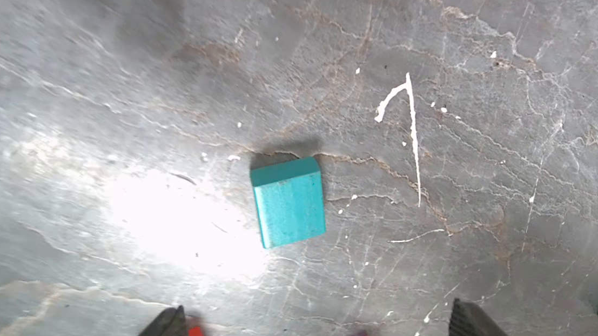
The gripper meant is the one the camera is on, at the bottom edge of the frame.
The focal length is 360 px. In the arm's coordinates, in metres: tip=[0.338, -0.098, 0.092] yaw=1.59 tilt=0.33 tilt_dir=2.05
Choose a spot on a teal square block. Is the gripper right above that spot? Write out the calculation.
Teal square block: pixel (289, 202)
Where the gripper would land: (275, 206)
Offset right in the image ≈ 0.006 m
Offset up in the image ≈ 0.001 m
Image right, in the arm's axes = (cos(yaw), sin(yaw)) = (cos(1.59), sin(1.59)) = (-0.019, 1.000)
Image up, in the arm's axes = (-sin(yaw), cos(yaw)) = (-1.000, -0.019)
Move = offset right × image right + offset up × image up = 0.006 × (-0.019, 1.000) + 0.001 × (-1.000, -0.019) = (-0.001, 0.006) m
New position = tip + move = (0.338, -0.098) + (-0.001, 0.006) = (0.337, -0.092) m
Distance to move = √((-0.001)² + 0.006²) = 0.006 m
Lined up (within 0.02 m)? 0.006 < 0.02, so yes
